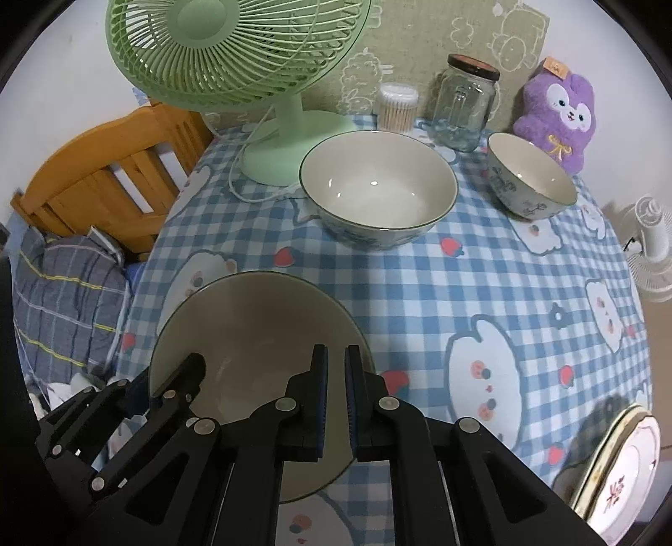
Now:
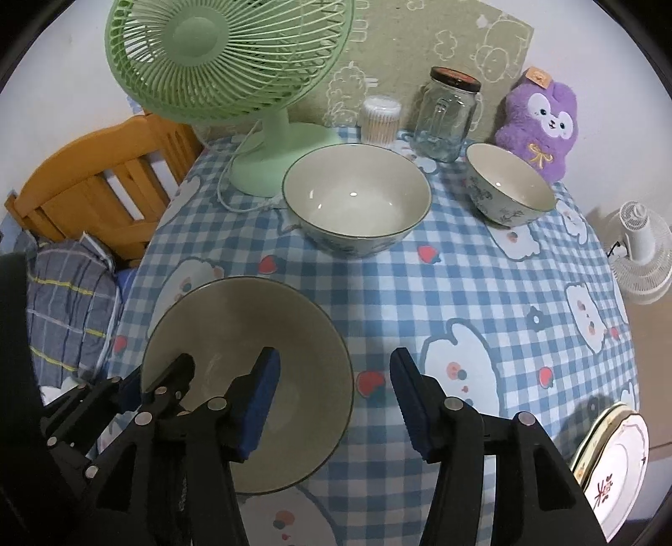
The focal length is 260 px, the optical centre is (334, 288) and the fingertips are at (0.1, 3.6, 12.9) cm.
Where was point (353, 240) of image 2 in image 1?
[375, 231]
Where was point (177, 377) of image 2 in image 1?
[187, 378]
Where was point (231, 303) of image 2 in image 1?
[245, 299]
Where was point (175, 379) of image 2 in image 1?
[184, 381]
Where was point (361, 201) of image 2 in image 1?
[382, 191]
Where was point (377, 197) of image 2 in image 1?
[399, 186]
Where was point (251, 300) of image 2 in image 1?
[266, 295]
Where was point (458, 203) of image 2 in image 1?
[480, 194]
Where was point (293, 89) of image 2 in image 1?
[308, 72]
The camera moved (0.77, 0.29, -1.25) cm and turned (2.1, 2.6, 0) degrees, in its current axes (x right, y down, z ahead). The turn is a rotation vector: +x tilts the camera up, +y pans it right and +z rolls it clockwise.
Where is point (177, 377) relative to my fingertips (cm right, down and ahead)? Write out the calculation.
Same point in image 1: (187, 378)
Lens distortion: too large to triangulate
Estimated depth ≈ 12.7 cm
Right of the camera ≈ -9.3 cm
Down from the camera ≈ 5.3 cm
From the fingertips = (right, down, depth) - fingertips = (-9.3, 5.3, 12.7) - (0.1, 3.6, 12.9) = (-9.4, 1.7, -0.2) cm
If I closed now, would that point be between the fingertips? no
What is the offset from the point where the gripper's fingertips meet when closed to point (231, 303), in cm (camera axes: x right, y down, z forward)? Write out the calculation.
Same point in image 1: (245, 299)
Lens distortion: small
Corrected for the turn = (245, 299) rotated by (-2.1, -2.6, 0) degrees = (231, 309)
Shift in y = 309 - 303 = 6 px, too small to triangulate
Estimated depth ≈ 16.0 cm
Right of the camera ≈ -6.7 cm
Down from the camera ≈ 1.0 cm
From the fingertips = (right, down, depth) - fingertips = (-6.7, 1.0, 16.0) - (0.1, 3.6, 12.9) = (-6.8, -2.6, 3.1) cm
If I closed now, would that point be between the fingertips? no
